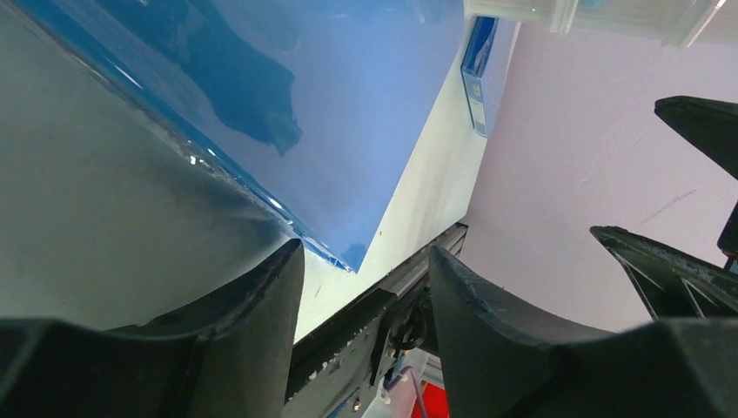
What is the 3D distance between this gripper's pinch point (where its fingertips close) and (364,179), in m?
0.05

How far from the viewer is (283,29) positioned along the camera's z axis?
4.36 inches

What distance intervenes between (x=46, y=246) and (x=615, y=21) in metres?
0.29

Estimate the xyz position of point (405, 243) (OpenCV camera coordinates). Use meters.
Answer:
(0.030, 0.029, 0.333)

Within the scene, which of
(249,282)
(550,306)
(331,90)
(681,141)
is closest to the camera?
(249,282)

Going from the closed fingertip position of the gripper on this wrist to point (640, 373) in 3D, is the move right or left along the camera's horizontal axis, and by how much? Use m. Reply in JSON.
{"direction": "right", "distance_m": 0.030}

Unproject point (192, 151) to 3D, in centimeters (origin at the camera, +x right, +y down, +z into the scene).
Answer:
(-4.7, -1.6, 9.9)

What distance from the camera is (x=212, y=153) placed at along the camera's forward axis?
0.328 feet

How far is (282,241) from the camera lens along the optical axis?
0.15m

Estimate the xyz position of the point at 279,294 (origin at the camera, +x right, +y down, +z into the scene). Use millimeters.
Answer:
(-27, 25, 109)

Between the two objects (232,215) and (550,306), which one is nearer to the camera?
(232,215)

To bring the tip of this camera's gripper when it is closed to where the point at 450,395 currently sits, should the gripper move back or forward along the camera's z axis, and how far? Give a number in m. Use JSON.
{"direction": "back", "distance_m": 0.033}

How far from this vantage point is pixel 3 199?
2.60 inches

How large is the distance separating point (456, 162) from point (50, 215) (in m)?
0.40

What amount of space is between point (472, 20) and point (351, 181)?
22.3 cm

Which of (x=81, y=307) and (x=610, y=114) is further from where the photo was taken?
(x=610, y=114)

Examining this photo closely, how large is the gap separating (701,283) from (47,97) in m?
0.22

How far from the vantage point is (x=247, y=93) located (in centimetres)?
10.5

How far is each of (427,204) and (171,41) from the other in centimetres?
30.4

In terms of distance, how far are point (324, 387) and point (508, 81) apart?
58.1 centimetres

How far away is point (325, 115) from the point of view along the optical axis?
14.0 centimetres

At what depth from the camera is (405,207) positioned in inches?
11.90

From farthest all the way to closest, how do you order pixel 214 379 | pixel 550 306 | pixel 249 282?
1. pixel 550 306
2. pixel 249 282
3. pixel 214 379

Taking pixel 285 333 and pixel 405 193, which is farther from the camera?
pixel 405 193

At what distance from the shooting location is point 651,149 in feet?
1.86

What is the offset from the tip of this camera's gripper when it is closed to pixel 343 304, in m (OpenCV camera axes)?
(-0.016, 0.042, 0.089)

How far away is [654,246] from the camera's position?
15.6cm
